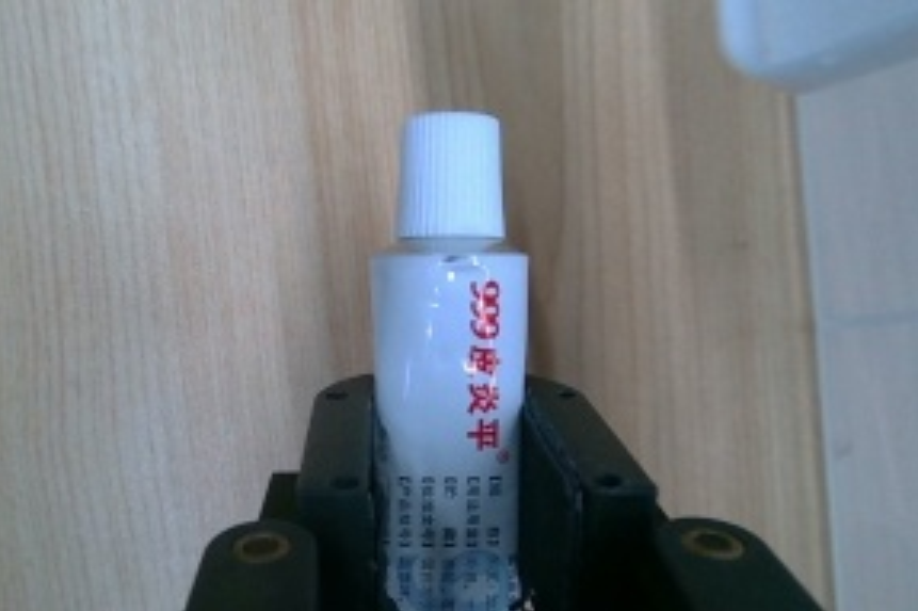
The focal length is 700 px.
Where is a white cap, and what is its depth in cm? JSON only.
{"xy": [449, 206], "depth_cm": 9.0}
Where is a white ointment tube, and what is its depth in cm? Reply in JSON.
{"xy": [449, 276], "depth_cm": 8.7}
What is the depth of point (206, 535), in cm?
12.8
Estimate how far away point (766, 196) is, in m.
0.127
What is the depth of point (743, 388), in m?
0.128
